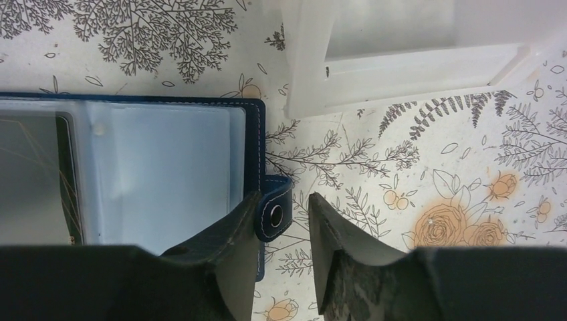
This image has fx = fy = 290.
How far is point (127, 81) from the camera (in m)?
0.136
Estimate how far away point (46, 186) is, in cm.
13.7
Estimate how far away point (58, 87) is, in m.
0.131
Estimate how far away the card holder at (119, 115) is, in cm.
13.3
